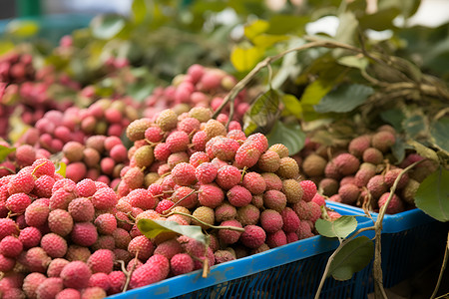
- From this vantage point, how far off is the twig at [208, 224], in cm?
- roughly 93.4 centimeters
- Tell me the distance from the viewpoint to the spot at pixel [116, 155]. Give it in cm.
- roughly 126.2 centimeters
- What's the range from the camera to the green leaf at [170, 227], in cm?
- roughly 91.1 centimeters
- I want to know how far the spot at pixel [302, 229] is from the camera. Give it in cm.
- roughly 103.9 centimeters
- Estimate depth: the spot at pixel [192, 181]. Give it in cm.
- roughly 102.2 centimeters
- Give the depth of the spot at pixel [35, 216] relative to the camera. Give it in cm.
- roughly 91.1 centimeters
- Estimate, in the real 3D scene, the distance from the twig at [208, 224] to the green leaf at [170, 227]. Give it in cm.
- roughly 5.2 centimeters
